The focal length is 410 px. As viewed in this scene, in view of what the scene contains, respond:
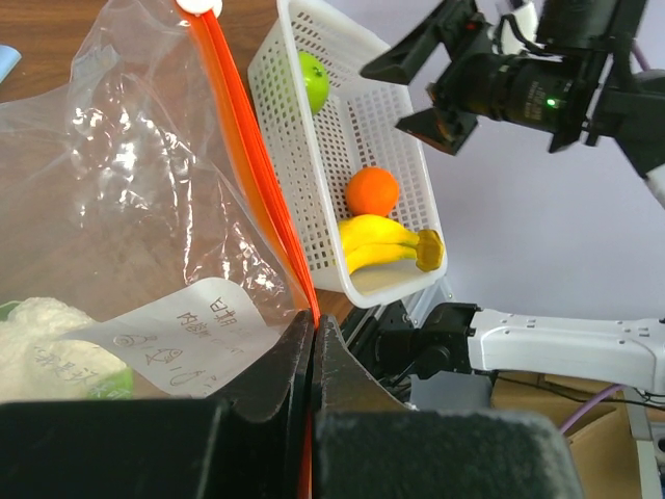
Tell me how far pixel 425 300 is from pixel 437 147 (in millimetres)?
344

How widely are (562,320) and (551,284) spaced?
0.974 feet

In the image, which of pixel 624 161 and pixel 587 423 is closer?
pixel 624 161

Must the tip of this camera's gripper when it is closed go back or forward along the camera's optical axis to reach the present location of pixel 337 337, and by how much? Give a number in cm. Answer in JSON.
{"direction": "back", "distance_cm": 3.2}

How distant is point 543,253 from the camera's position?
2.308 ft

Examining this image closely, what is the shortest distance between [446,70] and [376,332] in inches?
14.08

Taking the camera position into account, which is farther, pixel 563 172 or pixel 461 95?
pixel 563 172

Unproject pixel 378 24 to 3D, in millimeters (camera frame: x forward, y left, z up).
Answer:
(652, -64, 370)

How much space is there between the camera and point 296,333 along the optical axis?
0.118 m

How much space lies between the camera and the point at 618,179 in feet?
1.957

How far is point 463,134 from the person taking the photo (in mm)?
434

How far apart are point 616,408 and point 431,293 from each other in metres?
0.389

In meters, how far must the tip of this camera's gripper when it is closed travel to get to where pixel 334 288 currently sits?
0.282

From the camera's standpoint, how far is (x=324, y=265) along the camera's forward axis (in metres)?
0.421

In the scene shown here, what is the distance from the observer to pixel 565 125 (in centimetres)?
32.9

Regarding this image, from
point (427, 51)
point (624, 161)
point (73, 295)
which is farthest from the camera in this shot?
point (624, 161)

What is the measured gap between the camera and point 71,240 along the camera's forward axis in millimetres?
202

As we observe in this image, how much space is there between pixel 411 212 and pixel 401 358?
0.212 metres

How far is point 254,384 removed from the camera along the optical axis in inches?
3.24

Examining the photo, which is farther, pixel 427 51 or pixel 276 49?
pixel 276 49

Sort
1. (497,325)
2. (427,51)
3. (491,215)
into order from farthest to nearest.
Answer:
(491,215) → (497,325) → (427,51)

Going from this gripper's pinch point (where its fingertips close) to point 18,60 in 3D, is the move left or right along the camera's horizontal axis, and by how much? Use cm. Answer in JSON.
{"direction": "left", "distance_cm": 22.3}

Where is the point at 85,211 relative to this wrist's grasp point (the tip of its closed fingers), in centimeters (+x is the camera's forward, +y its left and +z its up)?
(6.0, 12.4, 4.6)

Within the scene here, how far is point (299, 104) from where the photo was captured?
1.303 ft

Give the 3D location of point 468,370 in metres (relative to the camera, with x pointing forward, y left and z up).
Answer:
(0.483, -0.154, -0.141)

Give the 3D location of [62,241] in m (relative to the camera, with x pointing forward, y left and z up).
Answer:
(0.200, 0.138, 0.006)

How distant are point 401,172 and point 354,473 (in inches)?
23.67
